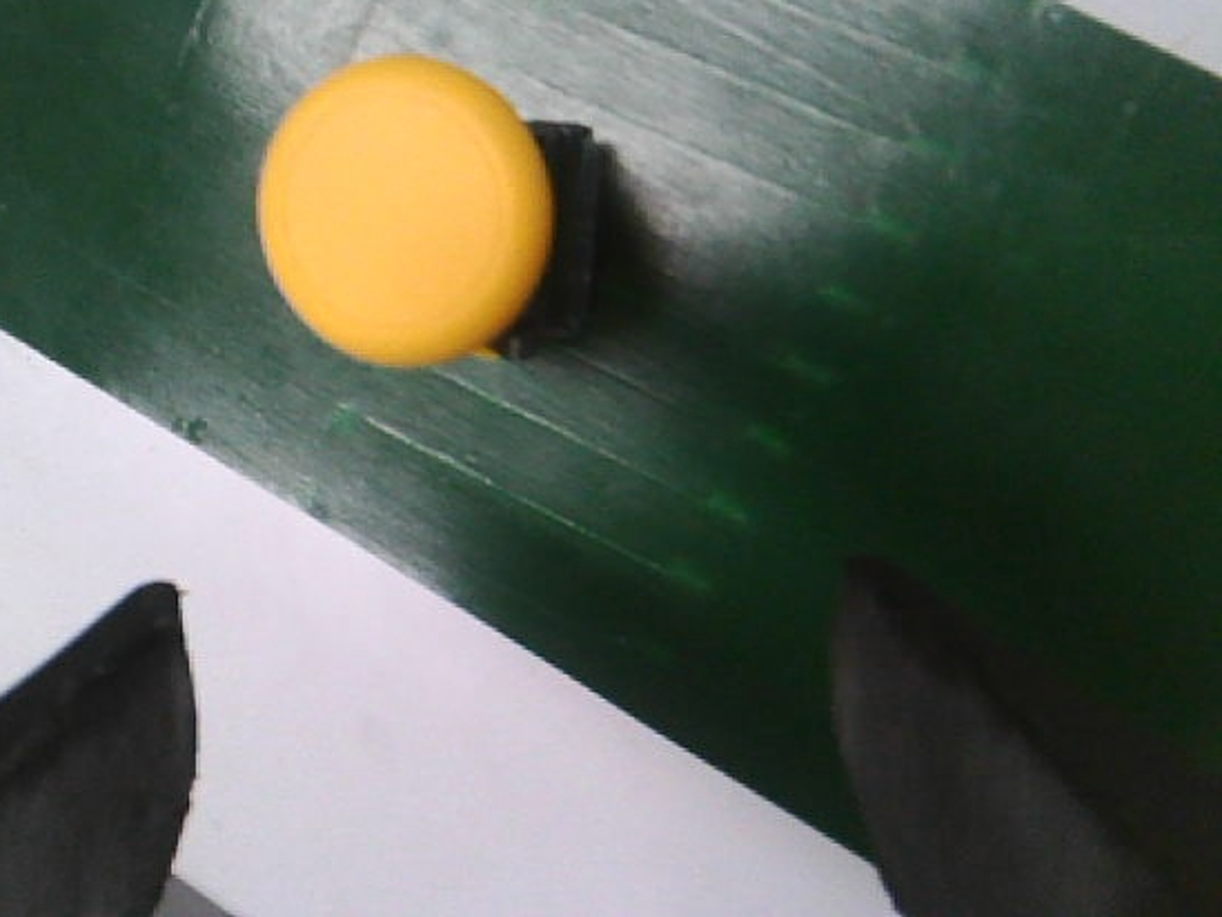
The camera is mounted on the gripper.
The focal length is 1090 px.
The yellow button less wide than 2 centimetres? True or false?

False

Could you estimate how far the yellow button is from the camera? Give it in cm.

13.5 centimetres

